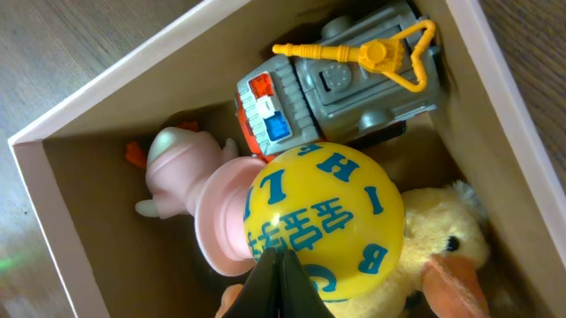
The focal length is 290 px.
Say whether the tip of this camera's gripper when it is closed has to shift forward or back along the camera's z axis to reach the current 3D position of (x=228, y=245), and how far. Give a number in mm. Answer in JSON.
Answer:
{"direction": "forward", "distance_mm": 53}

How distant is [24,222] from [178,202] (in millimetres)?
235

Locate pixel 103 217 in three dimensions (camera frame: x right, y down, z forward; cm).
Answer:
(-9.7, 3.3, 15.7)

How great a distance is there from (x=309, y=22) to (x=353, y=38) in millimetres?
28

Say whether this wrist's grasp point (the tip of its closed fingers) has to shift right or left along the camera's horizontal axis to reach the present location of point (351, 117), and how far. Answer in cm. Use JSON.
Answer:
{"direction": "right", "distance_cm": 2.9}

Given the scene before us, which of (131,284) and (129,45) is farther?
(129,45)

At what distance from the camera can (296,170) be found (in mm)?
104

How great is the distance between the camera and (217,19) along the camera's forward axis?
10.4 centimetres

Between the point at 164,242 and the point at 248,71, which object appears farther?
the point at 164,242

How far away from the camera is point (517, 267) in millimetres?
125

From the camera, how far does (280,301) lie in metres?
0.07

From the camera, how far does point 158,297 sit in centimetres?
16.9

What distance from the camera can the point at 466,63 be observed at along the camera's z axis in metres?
0.09

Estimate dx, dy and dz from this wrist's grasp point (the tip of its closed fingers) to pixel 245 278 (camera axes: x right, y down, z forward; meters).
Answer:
(-0.024, 0.050, 0.106)

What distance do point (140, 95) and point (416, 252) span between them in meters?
0.15

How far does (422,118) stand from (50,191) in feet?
0.66

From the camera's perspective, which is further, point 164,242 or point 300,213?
point 164,242

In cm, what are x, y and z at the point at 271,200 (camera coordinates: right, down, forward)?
(-0.3, 1.5, 10.2)

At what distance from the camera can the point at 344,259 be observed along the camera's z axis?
95mm

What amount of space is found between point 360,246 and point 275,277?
0.118ft

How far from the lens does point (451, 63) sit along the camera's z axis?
0.10m

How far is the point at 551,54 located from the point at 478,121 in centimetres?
10.2

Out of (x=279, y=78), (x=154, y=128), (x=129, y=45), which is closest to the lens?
(x=279, y=78)

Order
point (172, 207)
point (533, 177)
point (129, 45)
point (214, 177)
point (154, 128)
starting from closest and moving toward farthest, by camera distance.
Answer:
point (533, 177), point (214, 177), point (172, 207), point (154, 128), point (129, 45)

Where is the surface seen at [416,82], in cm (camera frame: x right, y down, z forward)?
(5.0, -2.8, 10.5)

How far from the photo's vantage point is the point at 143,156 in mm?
194

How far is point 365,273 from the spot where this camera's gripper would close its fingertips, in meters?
0.03
